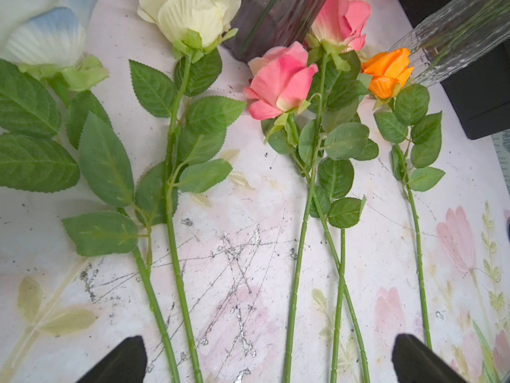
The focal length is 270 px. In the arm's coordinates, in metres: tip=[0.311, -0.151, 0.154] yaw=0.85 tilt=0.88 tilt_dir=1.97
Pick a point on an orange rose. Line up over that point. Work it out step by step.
Orange rose: pixel (387, 72)
Going straight down, the gripper lands at: (190, 318)
Offset right in the image ≈ 0.223 m
Offset up in the image ≈ 0.274 m
Image right, in the arm's axes = (cos(yaw), sin(yaw)) = (cos(0.85), sin(0.85)) = (0.660, 0.751)
Image up, in the arm's axes = (-sin(yaw), cos(yaw)) = (-0.751, 0.660)
Move = offset right × image right + offset up × image up = 0.223 × (0.660, 0.751) + 0.274 × (-0.751, 0.660) = (-0.059, 0.348) m
Target = tip + move = (0.311, -0.151) + (-0.059, 0.348) = (0.252, 0.197) m
Length of the move = √((-0.059)² + 0.348²) = 0.353 m
Lined up before the move (within 0.02 m)? 0.353 ≥ 0.02, so no
